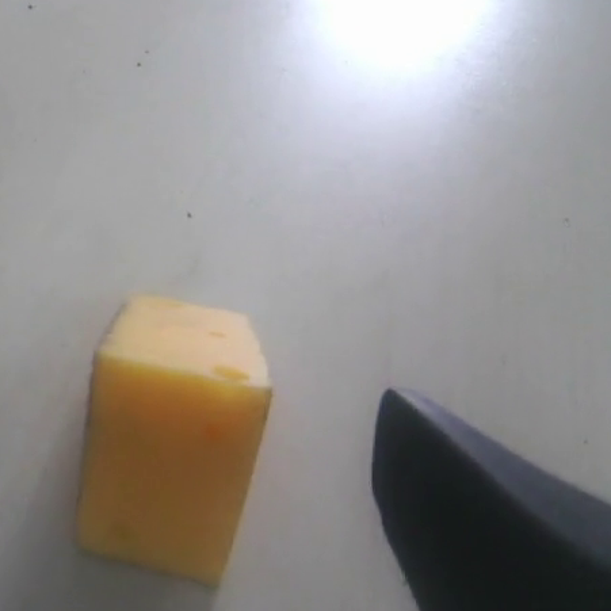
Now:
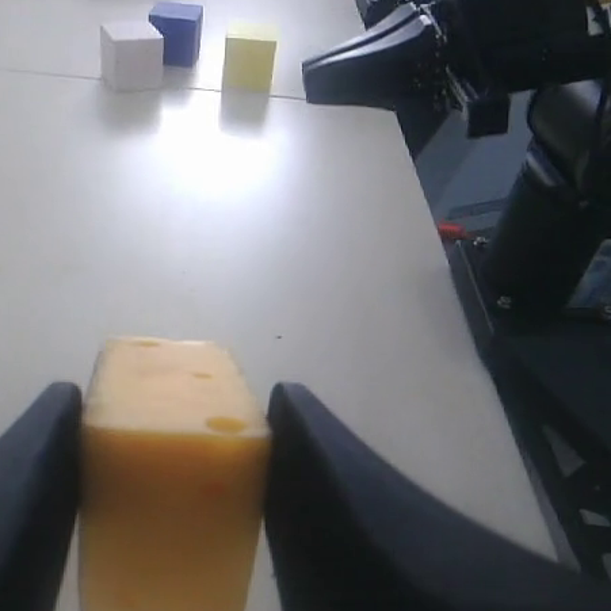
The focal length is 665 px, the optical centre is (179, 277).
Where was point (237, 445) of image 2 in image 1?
moved
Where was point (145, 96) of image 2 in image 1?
out of view
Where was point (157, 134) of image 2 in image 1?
out of view
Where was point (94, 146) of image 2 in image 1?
out of view
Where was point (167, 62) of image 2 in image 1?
out of view
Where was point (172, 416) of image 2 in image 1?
moved
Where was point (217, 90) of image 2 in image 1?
out of view
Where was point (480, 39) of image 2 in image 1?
out of view
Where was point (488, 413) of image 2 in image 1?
out of view
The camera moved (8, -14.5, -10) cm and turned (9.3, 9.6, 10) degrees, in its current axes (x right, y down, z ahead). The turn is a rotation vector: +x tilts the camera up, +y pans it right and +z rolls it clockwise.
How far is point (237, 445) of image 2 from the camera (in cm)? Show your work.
In image 1: it moved, so can't triangulate
Estimated depth ~ 10.5 cm
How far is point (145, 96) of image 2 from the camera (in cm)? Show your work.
In image 1: out of view, so can't triangulate
Estimated depth ~ 76.6 cm
